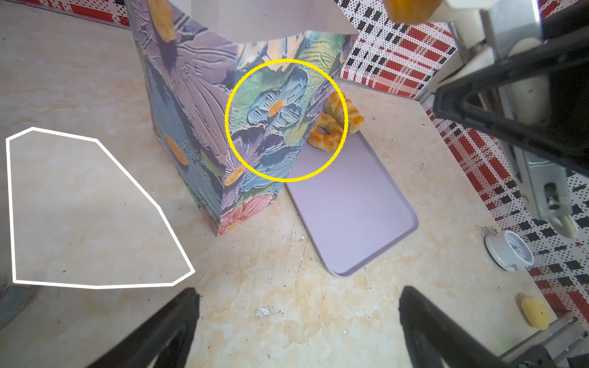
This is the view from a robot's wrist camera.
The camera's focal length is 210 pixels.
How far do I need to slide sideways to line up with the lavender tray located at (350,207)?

11.0 centimetres to the right

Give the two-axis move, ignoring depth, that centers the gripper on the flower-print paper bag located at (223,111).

4.8 centimetres to the left, 6.6 centimetres up

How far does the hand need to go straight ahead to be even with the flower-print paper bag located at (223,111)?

7.8 centimetres

